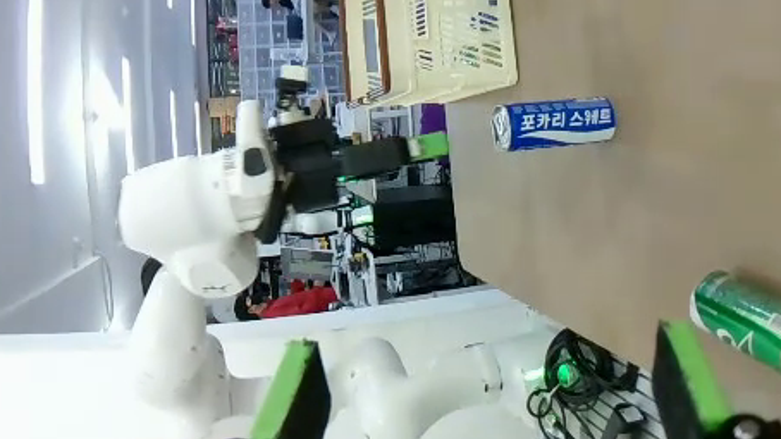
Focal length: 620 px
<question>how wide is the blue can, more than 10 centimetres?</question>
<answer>Nope</answer>
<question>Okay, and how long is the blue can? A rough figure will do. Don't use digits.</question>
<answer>Fourteen centimetres</answer>
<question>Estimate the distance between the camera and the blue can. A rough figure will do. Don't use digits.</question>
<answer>Sixty-six centimetres</answer>
